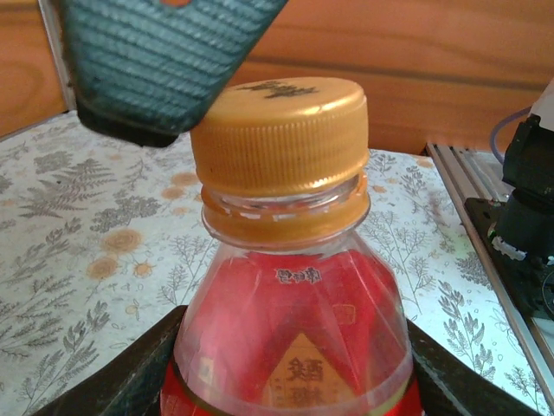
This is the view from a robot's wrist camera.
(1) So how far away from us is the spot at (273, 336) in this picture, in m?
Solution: 0.065
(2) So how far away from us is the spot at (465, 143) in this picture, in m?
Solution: 0.639
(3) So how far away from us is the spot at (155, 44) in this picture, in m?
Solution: 0.041
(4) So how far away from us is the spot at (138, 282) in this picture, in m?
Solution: 0.312
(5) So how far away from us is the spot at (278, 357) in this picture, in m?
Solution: 0.064
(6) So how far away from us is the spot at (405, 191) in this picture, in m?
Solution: 0.494
